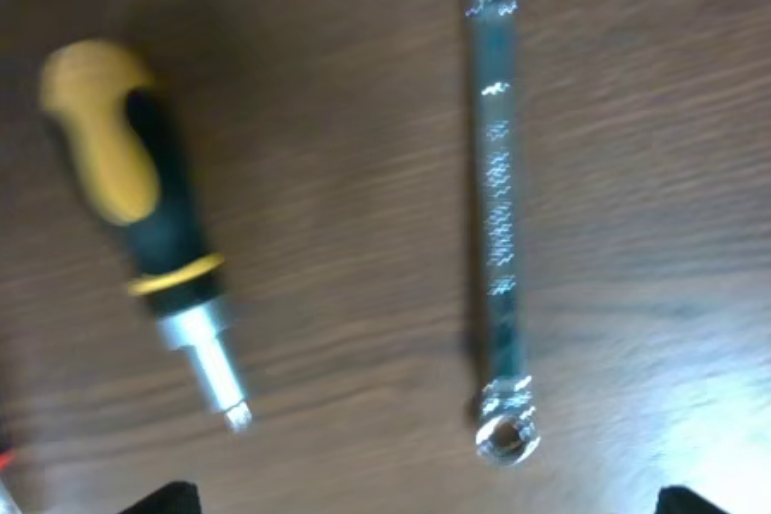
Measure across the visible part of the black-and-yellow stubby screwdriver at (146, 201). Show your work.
Physical size ≈ 12.4 cm
Endpoints: (75, 44), (247, 423)
Apparent size = √((247 − 75)² + (423 − 44)²) = 416 px
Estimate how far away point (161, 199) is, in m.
0.15
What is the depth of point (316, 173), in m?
0.18
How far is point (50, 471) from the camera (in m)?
0.21
